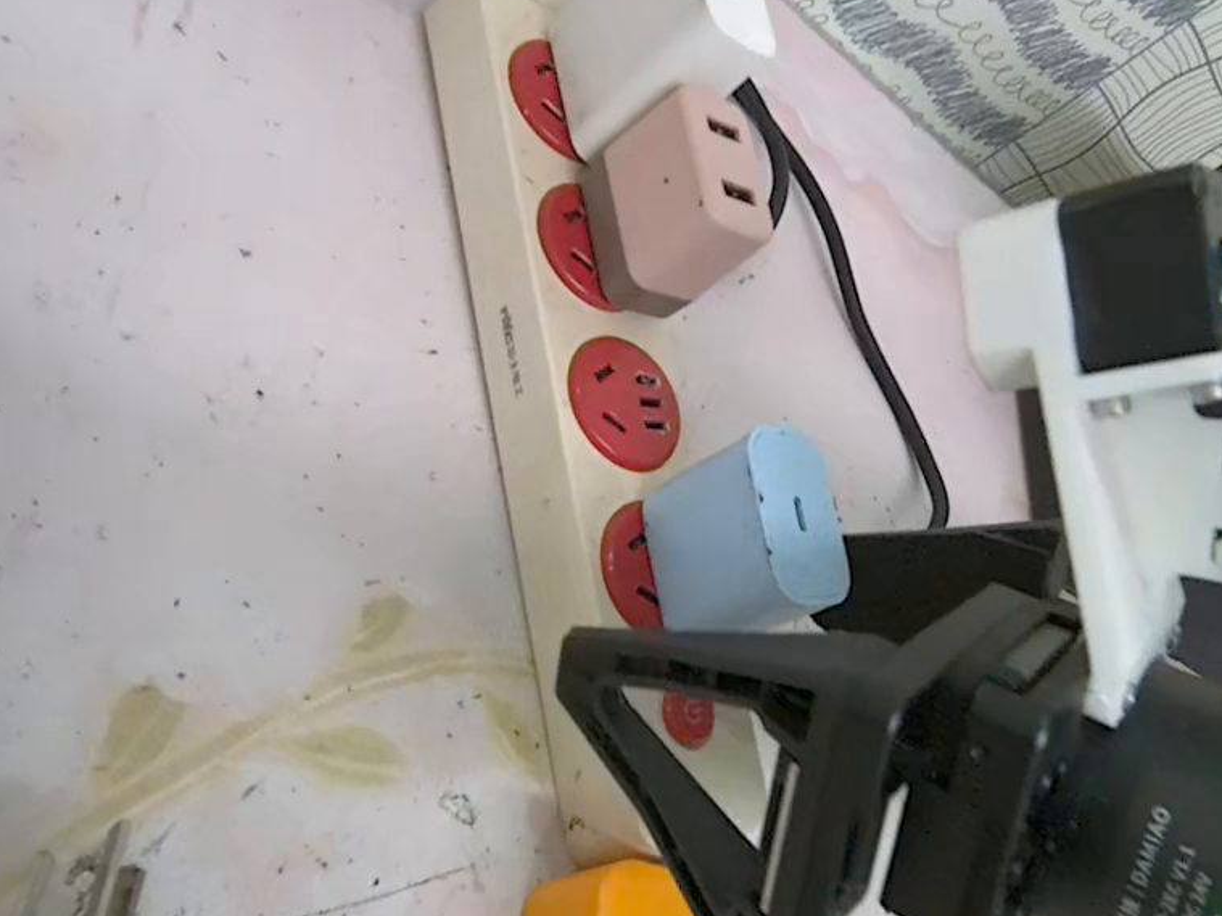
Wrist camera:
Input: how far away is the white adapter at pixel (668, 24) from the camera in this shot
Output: 0.280 meters from the camera.
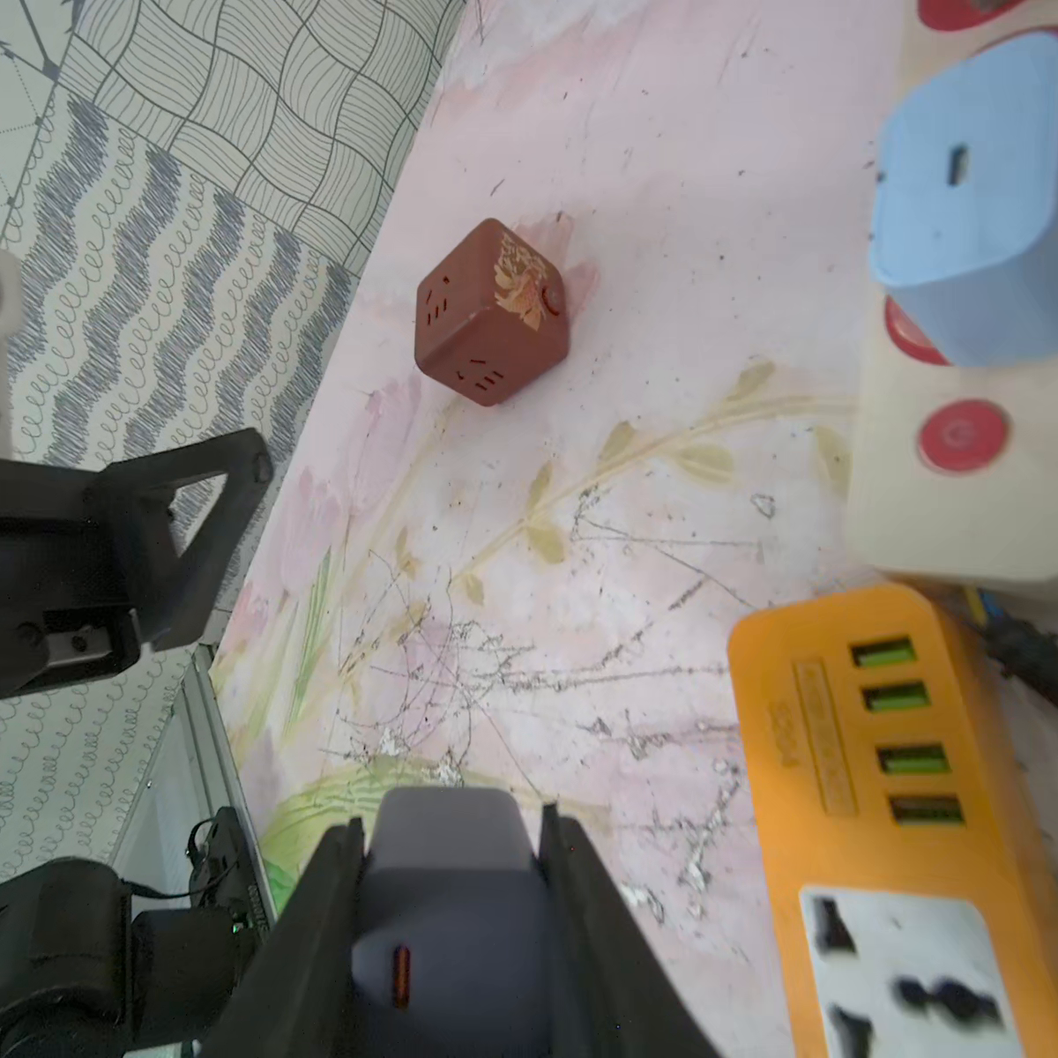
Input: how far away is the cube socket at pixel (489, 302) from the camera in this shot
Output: 0.264 meters from the camera.
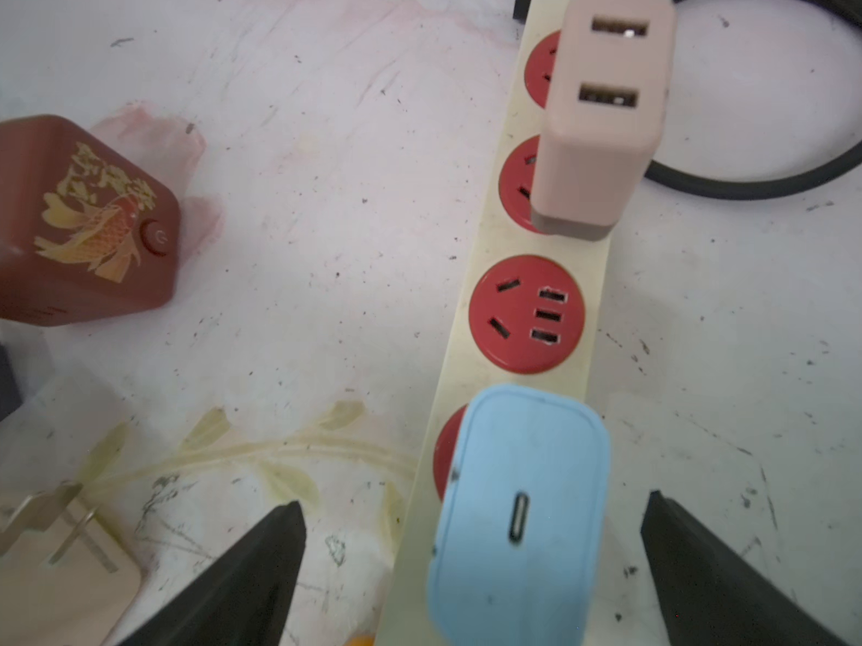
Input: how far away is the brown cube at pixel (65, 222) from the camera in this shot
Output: 0.126 meters from the camera.
